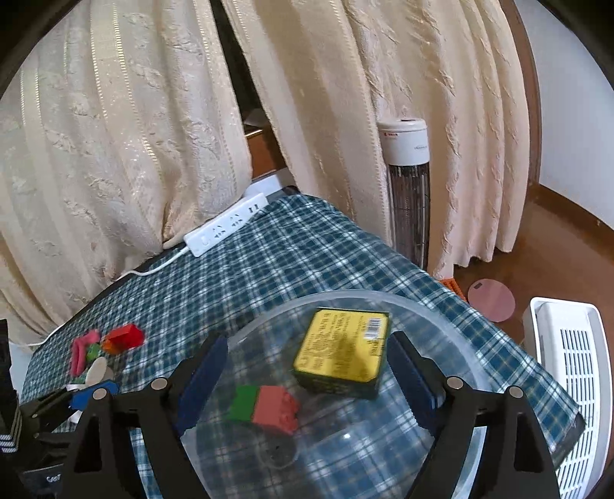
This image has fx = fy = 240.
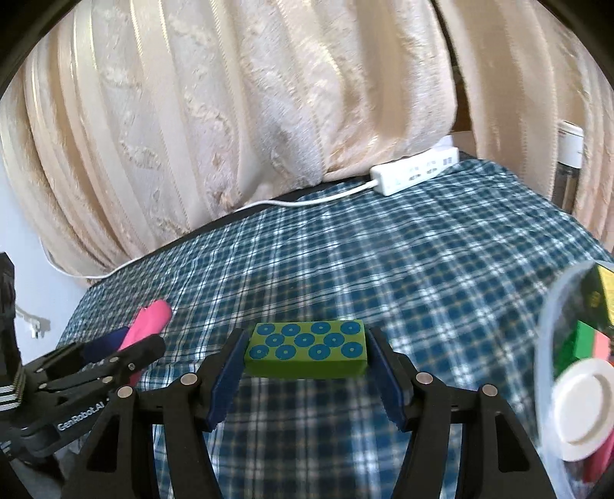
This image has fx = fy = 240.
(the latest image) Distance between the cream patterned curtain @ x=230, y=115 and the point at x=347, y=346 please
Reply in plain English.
They're about 41.9 centimeters apart.

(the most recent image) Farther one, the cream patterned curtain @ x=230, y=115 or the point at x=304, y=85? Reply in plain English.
The cream patterned curtain @ x=230, y=115 sits farther back.

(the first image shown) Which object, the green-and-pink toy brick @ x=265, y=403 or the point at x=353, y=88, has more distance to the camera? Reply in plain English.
Farther: the point at x=353, y=88

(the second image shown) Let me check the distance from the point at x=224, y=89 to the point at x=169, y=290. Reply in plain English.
They're about 35.8 centimeters apart.

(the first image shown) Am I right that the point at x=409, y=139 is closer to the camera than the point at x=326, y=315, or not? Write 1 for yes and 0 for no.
0

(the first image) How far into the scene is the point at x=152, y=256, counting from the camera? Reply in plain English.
It's 46.8 centimeters away.

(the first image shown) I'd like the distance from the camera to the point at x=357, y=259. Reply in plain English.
Around 28.5 centimeters.

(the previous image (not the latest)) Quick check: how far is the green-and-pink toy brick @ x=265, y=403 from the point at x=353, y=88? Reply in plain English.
46.8 centimeters or so.

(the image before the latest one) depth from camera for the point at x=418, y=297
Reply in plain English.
It's about 21.6 centimeters away.

